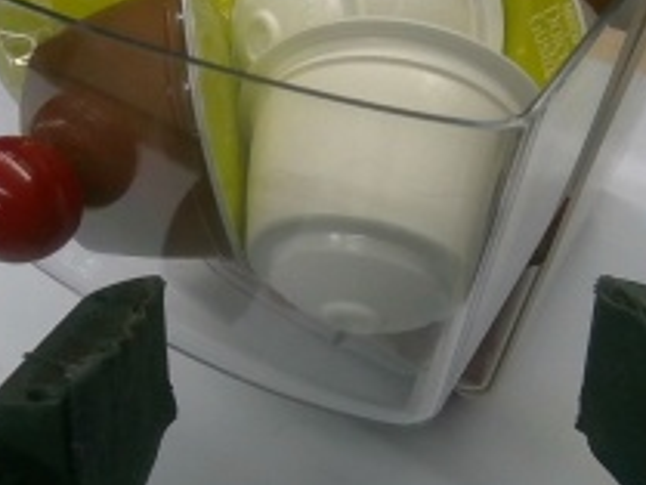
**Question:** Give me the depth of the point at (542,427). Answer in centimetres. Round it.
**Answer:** Estimated at 23 centimetres.

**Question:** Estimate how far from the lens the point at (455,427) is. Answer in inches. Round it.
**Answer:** That's 9 inches.

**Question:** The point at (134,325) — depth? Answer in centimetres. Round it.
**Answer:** Its depth is about 8 centimetres.

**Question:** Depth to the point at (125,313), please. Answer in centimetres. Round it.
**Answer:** Roughly 9 centimetres from the viewpoint.

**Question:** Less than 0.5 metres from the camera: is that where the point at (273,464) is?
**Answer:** Yes

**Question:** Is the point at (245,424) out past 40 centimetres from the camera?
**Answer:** No

